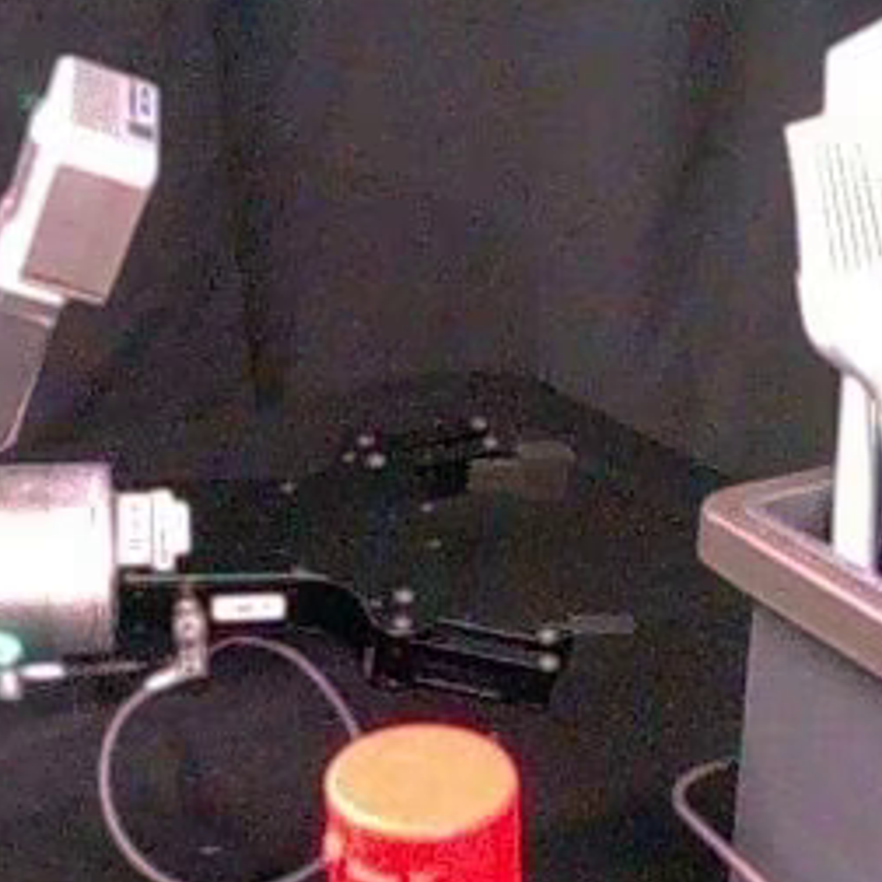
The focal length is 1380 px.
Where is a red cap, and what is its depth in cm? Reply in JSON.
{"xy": [425, 796], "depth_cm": 20.2}
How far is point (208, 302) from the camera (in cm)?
81.8
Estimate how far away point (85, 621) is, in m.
0.395
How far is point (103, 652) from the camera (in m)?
0.427
